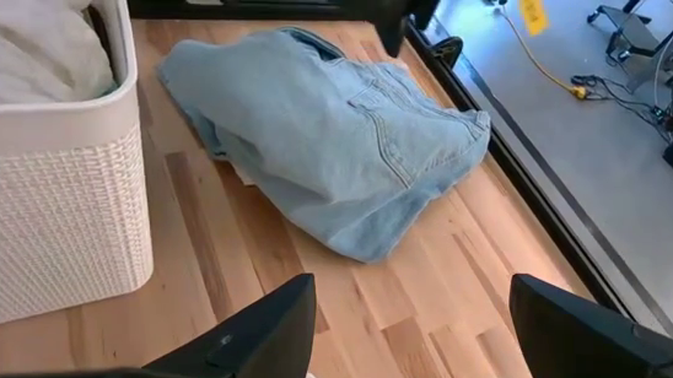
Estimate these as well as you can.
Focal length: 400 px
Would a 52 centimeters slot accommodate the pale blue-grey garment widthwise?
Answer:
Yes
